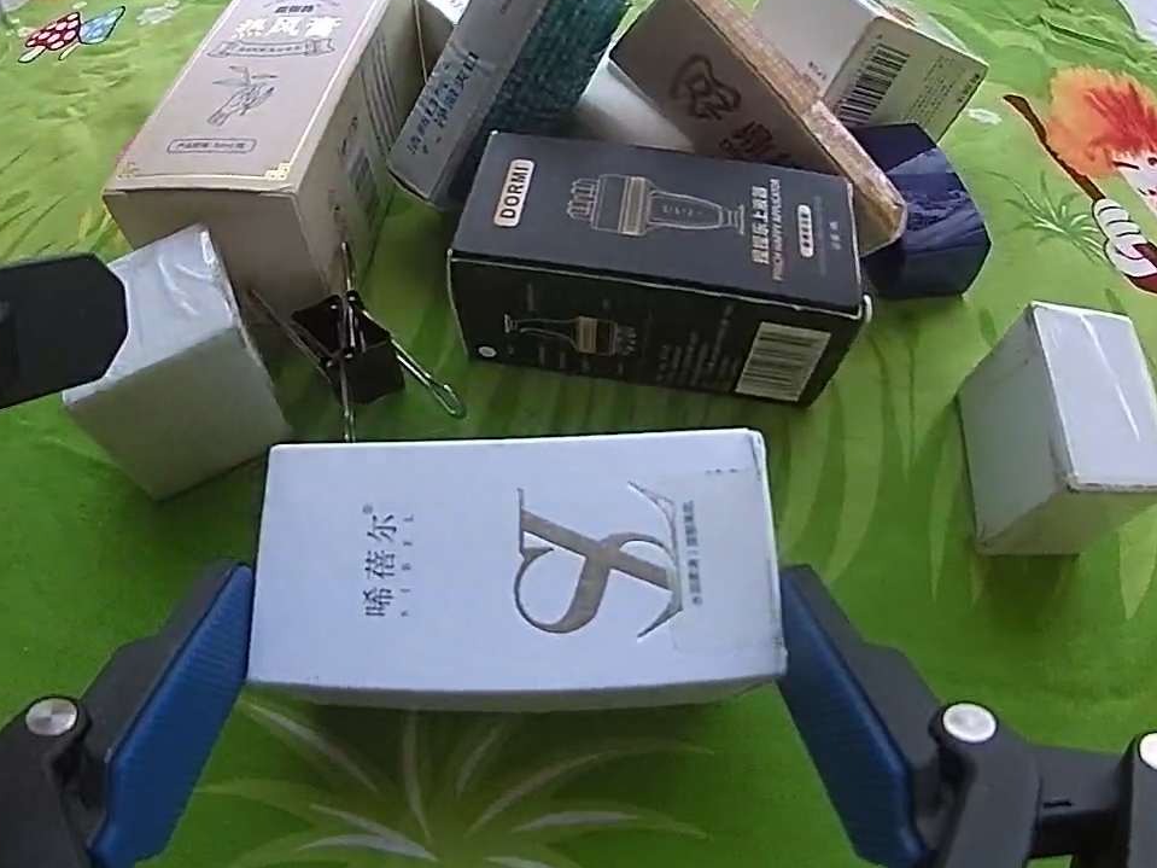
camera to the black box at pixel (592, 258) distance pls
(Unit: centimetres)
14.2 centimetres
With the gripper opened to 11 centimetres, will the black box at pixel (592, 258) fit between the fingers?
Yes
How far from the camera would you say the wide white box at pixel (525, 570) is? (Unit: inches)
4.2 inches
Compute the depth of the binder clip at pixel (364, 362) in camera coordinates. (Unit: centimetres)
16.0 centimetres
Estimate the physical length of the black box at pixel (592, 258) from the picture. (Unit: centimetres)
8.2 centimetres
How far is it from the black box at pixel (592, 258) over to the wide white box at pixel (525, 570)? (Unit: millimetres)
63 millimetres
